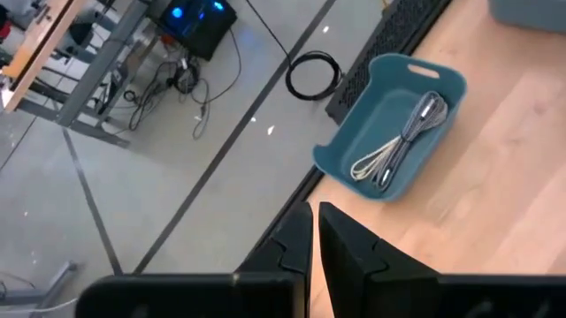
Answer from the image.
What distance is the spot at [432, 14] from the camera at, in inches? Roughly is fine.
19 in

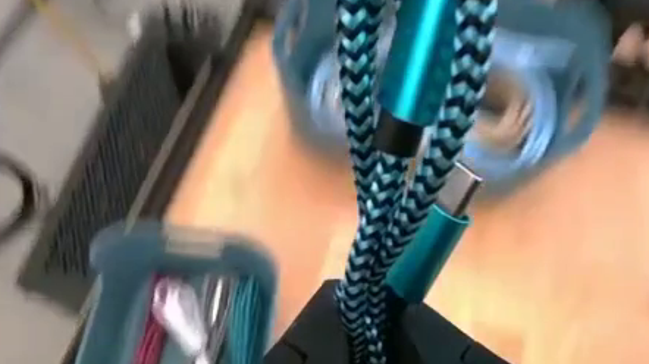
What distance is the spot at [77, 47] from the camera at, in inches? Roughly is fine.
64 in

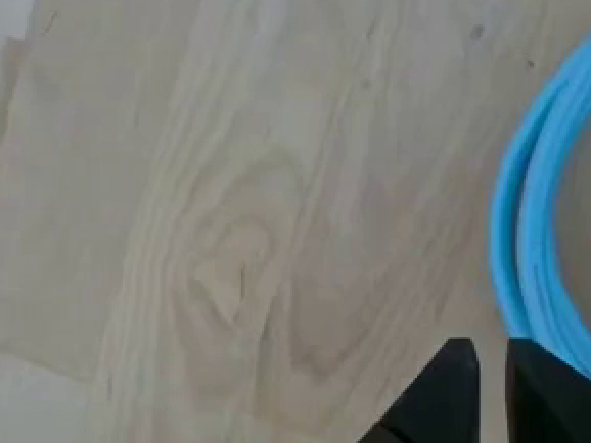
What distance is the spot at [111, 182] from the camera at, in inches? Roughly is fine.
8 in

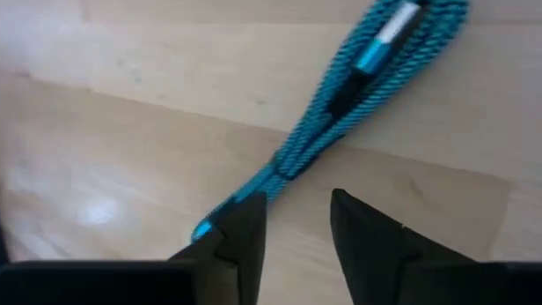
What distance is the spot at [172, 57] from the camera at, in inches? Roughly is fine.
6 in

